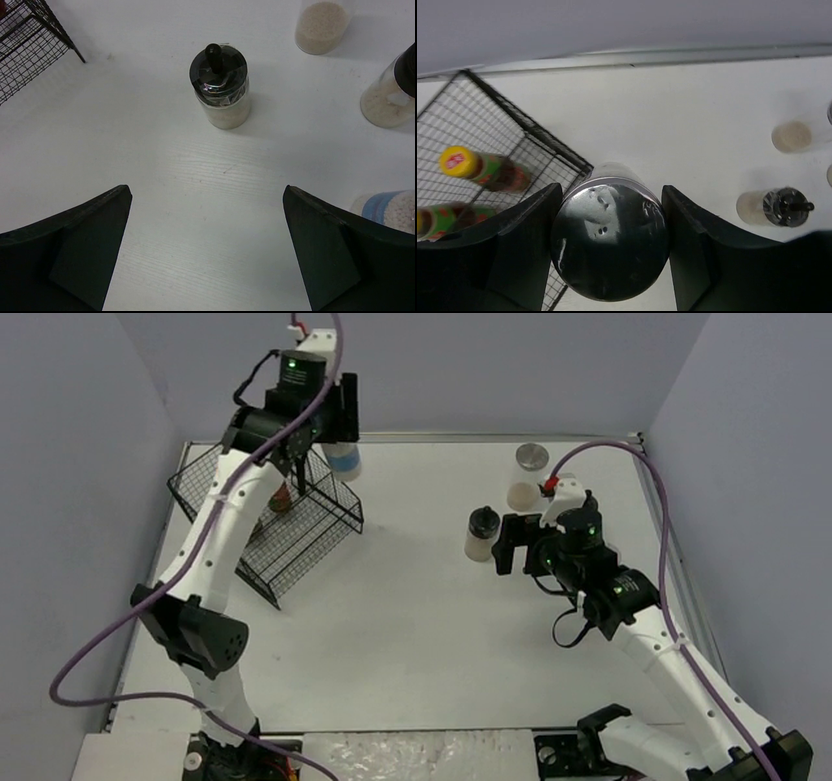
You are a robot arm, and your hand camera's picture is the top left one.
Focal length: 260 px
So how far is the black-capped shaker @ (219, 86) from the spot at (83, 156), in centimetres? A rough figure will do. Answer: Estimated: 26 cm.
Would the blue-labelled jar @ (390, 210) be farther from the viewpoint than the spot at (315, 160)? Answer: no
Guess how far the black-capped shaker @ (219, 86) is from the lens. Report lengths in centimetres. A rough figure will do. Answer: Depth: 26 cm.
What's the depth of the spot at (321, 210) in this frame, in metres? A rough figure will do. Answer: Around 0.10 m.
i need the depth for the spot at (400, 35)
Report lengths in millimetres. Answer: Somewhere near 344 mm.
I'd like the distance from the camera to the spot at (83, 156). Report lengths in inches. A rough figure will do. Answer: Close to 16 in.
